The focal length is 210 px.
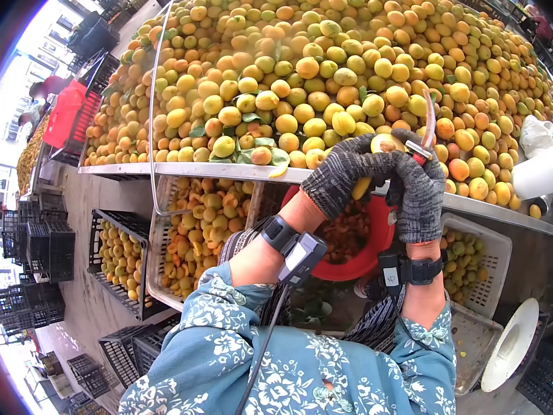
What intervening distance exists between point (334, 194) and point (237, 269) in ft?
0.540

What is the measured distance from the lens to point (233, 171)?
378mm

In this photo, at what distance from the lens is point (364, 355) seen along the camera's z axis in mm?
254

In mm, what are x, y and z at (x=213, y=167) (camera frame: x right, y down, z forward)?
(-120, -76, 390)

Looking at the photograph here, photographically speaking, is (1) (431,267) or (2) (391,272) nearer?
(1) (431,267)

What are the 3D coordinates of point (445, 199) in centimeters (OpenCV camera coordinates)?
(29.6, -2.0, 28.9)

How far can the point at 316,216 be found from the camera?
10.57 inches

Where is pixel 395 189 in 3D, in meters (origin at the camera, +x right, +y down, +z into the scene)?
(0.160, -0.027, 0.256)

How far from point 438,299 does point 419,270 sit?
5.9 centimetres

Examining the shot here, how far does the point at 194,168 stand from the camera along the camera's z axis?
397mm

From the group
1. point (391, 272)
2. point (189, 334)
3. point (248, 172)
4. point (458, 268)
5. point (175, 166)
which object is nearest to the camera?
point (189, 334)

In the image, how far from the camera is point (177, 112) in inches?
16.49

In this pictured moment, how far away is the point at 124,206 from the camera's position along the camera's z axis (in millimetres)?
1026

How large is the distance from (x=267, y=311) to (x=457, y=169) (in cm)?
46.5

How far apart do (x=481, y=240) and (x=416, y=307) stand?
593mm

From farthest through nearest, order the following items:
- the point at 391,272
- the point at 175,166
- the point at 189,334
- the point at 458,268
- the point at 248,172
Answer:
the point at 458,268
the point at 175,166
the point at 248,172
the point at 391,272
the point at 189,334

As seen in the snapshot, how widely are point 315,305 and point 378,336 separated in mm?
438

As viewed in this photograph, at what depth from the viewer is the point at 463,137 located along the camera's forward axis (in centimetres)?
29.5

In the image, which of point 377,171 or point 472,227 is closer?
point 377,171

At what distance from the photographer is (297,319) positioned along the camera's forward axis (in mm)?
738

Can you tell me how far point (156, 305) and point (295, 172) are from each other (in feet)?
2.679

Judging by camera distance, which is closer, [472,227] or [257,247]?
[257,247]

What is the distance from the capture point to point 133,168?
447mm
